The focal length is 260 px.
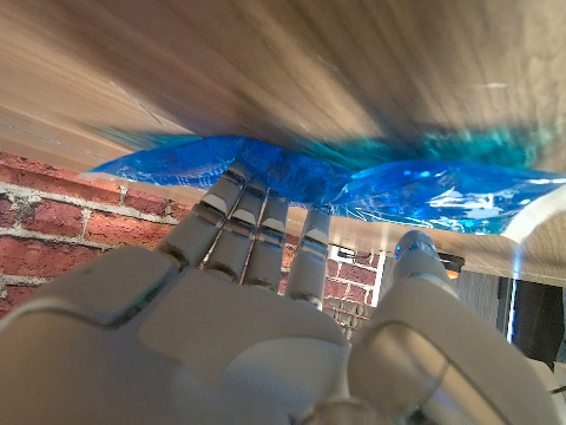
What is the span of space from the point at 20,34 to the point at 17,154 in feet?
1.53

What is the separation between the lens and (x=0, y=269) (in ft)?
1.48

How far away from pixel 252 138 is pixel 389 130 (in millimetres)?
70

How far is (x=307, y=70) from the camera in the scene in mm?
84

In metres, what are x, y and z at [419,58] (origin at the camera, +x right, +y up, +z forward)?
(0.036, 0.037, 0.071)

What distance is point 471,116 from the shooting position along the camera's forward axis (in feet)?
0.29

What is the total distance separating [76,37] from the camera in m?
0.10

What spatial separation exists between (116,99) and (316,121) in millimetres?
109

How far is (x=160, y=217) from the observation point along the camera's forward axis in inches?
23.98

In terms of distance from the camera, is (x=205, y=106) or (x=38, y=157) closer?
(x=205, y=106)

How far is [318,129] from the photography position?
119mm

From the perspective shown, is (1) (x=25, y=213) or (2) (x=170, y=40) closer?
(2) (x=170, y=40)

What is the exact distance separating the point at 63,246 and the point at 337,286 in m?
0.92

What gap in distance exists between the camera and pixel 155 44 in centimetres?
9.0

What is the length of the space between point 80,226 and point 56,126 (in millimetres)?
383

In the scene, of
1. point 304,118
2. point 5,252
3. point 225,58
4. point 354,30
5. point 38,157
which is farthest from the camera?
point 5,252

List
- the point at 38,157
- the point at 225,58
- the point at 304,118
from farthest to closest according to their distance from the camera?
the point at 38,157, the point at 304,118, the point at 225,58

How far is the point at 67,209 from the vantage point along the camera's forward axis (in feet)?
1.66

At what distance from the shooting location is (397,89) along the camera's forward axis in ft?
0.27

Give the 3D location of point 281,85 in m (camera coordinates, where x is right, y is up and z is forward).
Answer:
(-0.001, 0.042, 0.095)

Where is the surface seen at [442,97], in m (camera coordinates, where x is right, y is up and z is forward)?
(0.050, 0.033, 0.083)

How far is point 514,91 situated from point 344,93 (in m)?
0.05

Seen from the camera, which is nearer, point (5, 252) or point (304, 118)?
point (304, 118)
